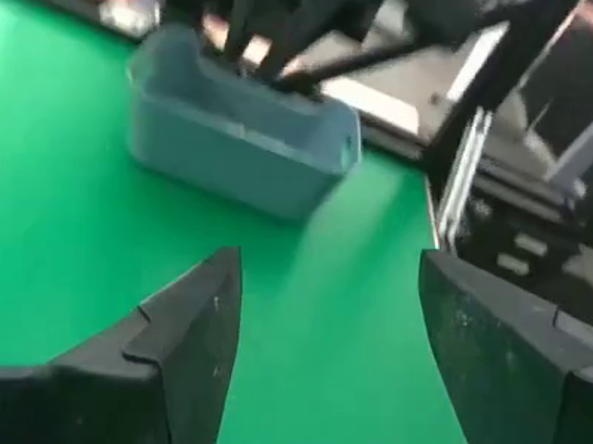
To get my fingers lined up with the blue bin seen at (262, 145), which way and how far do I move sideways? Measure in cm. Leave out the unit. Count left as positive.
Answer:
+3.2
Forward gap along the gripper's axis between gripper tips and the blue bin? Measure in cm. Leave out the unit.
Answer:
27.1
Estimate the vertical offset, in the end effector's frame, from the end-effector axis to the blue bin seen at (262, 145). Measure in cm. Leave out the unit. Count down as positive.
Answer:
+4.5
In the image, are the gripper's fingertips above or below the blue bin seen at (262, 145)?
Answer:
below
